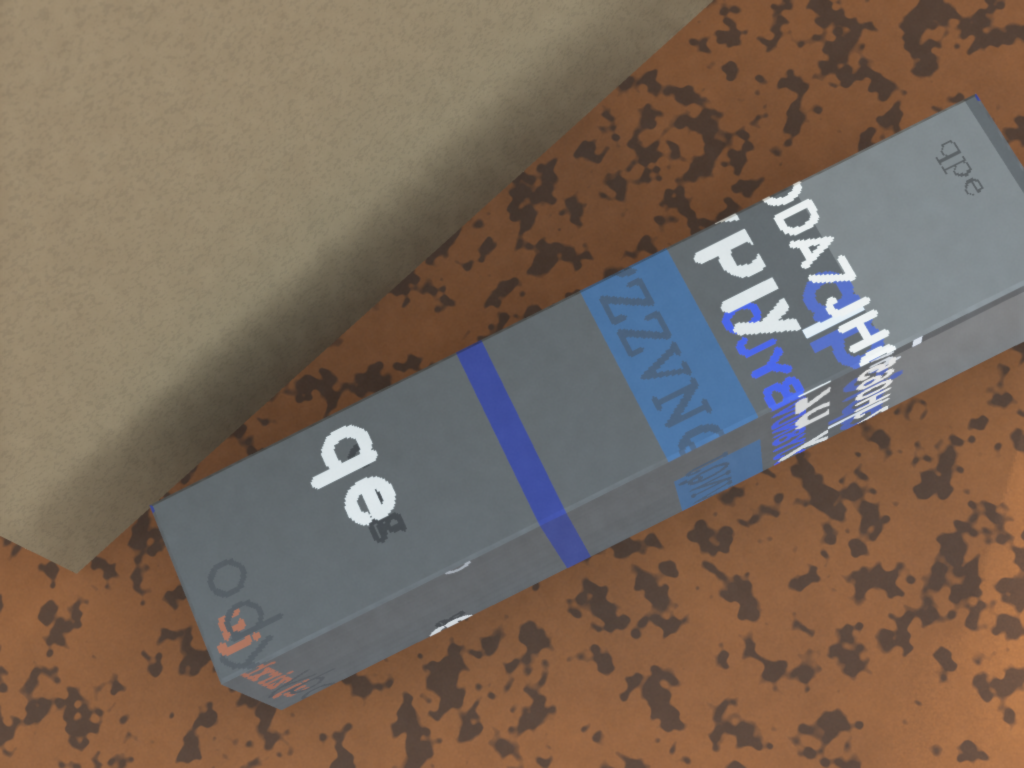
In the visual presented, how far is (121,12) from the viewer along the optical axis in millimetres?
272

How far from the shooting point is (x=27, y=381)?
0.33 metres

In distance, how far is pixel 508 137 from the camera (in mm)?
398

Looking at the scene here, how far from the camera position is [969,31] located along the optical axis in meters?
0.41

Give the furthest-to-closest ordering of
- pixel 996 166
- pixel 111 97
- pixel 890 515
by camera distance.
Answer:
pixel 890 515 > pixel 996 166 > pixel 111 97

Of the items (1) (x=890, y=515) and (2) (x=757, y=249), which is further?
(1) (x=890, y=515)

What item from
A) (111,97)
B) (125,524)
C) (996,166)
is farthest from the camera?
(125,524)

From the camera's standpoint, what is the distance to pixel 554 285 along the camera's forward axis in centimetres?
40.6

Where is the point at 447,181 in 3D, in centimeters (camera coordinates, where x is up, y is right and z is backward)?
(4.6, -1.5, -39.2)

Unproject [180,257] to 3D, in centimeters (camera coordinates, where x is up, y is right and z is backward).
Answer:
(2.4, -6.4, -33.6)

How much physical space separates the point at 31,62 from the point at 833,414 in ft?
0.60

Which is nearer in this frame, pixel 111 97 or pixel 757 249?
pixel 111 97

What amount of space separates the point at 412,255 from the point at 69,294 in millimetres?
107

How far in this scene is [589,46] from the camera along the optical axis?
393 mm

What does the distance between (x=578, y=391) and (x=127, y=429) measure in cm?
9.8

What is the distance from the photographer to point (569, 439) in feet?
1.14

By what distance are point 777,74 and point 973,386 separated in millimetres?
89

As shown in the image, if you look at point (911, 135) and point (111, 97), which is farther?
point (911, 135)

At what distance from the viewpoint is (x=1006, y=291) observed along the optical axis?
0.34 metres

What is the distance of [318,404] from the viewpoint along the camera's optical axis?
407mm

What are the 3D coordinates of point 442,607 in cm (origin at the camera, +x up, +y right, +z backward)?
(-4.7, -1.5, -36.8)

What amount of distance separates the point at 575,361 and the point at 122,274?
0.09 m
